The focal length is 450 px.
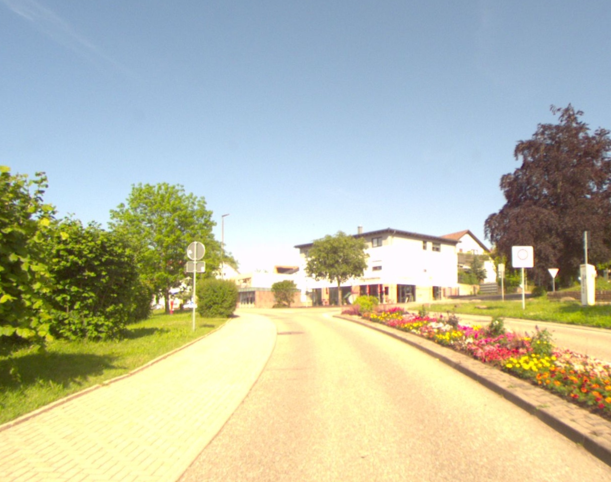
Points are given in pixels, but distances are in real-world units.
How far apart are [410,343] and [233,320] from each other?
45.5 ft

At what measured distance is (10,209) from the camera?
6.01 metres

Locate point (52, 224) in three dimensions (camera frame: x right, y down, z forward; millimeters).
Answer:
(-3322, -181, 6619)

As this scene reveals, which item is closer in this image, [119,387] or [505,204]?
[119,387]

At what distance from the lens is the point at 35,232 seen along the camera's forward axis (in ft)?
21.6

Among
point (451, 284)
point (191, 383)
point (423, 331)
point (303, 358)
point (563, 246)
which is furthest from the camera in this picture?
point (451, 284)

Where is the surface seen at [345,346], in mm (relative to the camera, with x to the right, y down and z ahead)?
(1208, 3028, 12639)

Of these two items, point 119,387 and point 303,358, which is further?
point 303,358

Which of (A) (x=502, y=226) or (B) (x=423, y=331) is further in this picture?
(A) (x=502, y=226)

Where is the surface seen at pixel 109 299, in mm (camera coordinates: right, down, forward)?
(-4578, 1472, 11396)

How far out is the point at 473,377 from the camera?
7.13m

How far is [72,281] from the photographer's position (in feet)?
35.4

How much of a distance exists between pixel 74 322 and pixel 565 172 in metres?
39.3

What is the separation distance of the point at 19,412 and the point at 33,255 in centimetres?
196

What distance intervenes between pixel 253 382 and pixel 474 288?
60.9 m

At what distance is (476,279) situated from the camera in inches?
2508

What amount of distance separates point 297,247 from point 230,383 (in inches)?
2386

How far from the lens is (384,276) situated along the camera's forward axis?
2128 inches

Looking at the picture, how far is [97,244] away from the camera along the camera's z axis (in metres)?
11.1

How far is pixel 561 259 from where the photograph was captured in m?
38.1

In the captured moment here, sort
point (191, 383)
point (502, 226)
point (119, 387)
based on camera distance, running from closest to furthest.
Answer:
point (119, 387)
point (191, 383)
point (502, 226)

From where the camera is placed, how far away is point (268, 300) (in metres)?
76.9

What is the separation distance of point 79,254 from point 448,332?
914 cm
